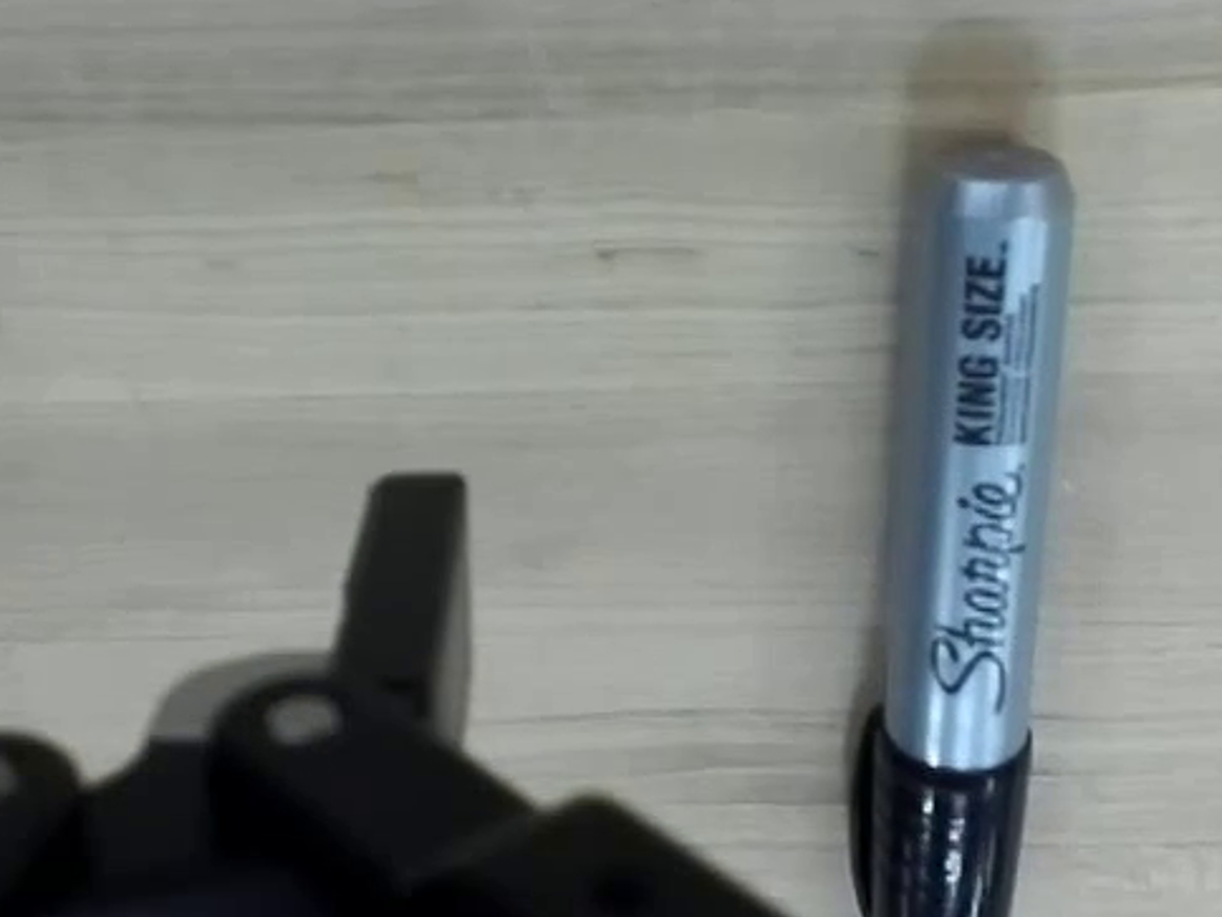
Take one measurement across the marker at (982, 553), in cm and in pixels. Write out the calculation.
Physical span: about 2.1 cm
Edges: (887, 544), (1040, 559)
Span in pixels = sqrt((1040 - 887)^2 + (559 - 544)^2) = 154 px
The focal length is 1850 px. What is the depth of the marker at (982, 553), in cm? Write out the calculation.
Depth = focal length * physical span / span in pixels = 1850 * 2.1 / 154 = 25.2 cm
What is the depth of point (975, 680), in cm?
26.4
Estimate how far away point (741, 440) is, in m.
0.275
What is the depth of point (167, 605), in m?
0.295
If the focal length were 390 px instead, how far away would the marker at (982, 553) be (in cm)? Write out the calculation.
Depth = focal length * physical span / span in pixels = 390 * 2.1 / 154 = 5.3 cm
